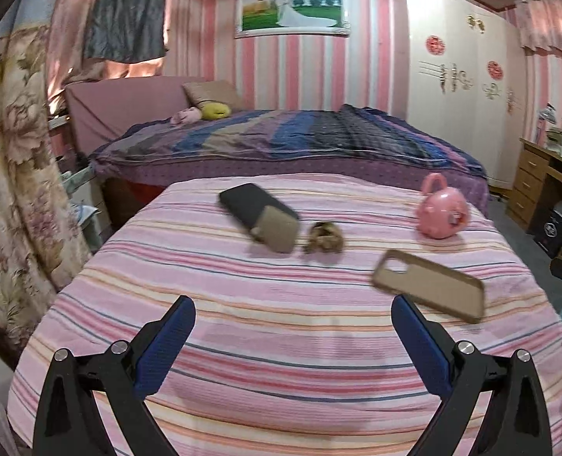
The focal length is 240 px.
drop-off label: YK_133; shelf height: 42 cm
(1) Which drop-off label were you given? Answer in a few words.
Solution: YK_133
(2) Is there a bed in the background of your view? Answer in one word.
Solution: Yes
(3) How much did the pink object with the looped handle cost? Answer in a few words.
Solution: Can't tell from the photo.
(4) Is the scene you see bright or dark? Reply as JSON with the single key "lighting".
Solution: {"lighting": "bright"}
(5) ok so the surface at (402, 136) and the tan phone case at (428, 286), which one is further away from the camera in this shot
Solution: the surface at (402, 136)
